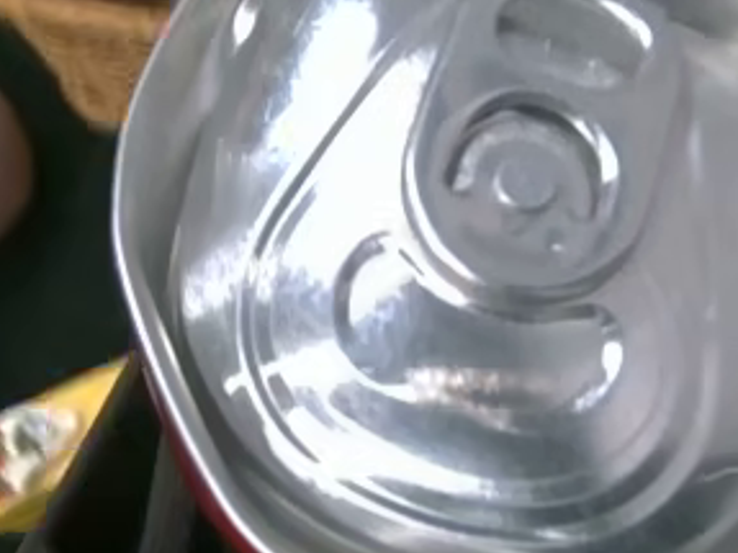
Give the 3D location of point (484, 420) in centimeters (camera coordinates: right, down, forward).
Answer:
(1.2, 1.5, 8.5)

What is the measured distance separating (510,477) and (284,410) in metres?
0.024

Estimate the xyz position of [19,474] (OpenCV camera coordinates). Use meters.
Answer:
(-0.099, 0.056, 0.232)

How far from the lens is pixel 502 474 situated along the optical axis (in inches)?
3.28

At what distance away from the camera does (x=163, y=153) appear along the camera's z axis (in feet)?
0.322

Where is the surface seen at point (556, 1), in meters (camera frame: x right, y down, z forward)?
(0.022, -0.032, 0.102)

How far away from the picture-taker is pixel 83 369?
27.6 cm

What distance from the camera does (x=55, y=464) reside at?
0.232m

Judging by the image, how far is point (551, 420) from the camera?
85 millimetres

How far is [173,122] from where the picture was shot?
0.099 meters

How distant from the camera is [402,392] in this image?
86mm

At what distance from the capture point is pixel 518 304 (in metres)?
0.088

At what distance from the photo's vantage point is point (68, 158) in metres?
0.306
